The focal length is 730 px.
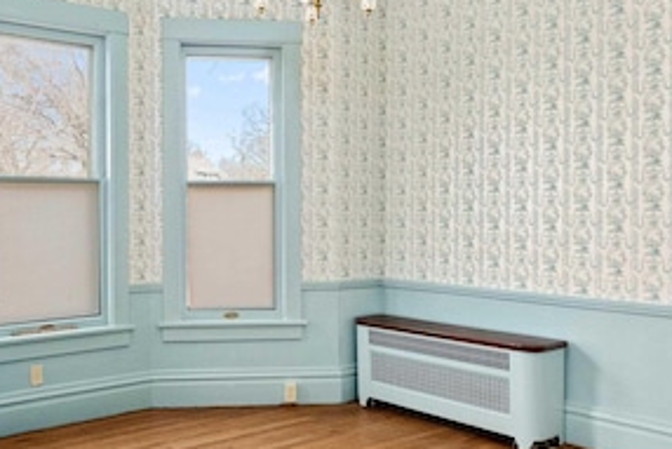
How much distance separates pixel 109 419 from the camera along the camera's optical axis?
439 centimetres

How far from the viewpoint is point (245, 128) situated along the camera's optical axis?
16.0 ft

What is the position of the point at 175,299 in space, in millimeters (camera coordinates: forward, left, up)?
(4675, 1058, -490)

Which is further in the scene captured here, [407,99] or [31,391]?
[407,99]

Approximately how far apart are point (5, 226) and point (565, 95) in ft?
10.7

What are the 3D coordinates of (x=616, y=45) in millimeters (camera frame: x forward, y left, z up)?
(4104, -1449, 941)

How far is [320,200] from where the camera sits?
4.98 meters

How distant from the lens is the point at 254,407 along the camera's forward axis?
4756 millimetres

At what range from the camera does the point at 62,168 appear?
4280 mm

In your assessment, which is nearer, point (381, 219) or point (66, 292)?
point (66, 292)

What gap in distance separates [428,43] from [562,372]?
2.22 meters

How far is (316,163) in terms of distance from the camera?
495 cm

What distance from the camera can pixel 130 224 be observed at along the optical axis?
4517 mm

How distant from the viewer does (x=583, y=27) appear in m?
4.23

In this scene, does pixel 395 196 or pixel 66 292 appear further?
pixel 395 196

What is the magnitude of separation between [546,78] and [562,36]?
0.24m

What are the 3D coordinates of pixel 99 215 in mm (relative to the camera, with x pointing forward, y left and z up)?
(4433, 1486, 60)

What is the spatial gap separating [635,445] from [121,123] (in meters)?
3.39

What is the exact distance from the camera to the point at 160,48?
181 inches

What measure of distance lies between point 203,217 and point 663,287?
8.74ft

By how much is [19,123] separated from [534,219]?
10.1 ft
